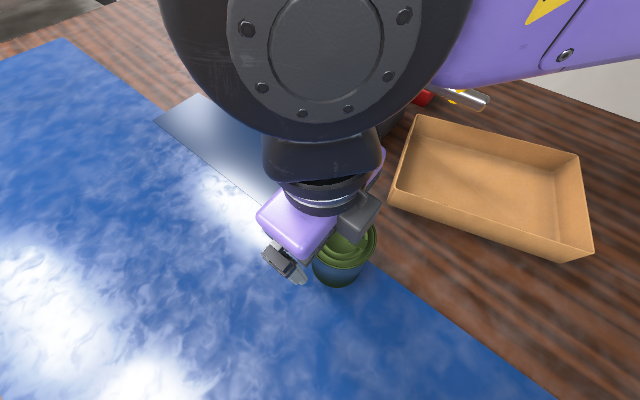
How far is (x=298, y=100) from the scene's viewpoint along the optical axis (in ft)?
0.217

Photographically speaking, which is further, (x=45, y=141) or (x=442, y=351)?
(x=45, y=141)

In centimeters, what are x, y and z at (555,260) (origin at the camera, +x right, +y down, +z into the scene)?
(41.2, 10.6, 40.9)

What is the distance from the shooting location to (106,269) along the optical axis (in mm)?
405

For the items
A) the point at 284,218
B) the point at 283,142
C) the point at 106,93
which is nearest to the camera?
the point at 283,142

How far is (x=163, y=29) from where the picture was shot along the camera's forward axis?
0.840m

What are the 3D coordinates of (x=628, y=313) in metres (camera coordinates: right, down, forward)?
(0.495, 0.182, 0.375)

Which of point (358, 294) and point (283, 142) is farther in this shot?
point (358, 294)

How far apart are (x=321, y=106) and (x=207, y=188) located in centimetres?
48.0

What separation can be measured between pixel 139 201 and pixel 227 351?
34.2cm

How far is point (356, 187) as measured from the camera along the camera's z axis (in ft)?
0.430

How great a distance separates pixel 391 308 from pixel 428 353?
75 mm

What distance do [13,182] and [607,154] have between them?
1319mm

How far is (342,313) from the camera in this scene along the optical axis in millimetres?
369

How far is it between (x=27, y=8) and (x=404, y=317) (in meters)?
4.778

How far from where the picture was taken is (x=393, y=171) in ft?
1.702

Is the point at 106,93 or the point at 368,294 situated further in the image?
the point at 106,93

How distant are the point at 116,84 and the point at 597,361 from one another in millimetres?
1183

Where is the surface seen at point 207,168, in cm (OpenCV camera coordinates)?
(-24.7, -6.9, 51.4)

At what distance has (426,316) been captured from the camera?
0.366 metres

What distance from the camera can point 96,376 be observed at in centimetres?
33.0

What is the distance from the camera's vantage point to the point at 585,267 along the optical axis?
41.2 cm

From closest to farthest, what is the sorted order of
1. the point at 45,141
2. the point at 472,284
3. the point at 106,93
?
the point at 472,284 < the point at 45,141 < the point at 106,93
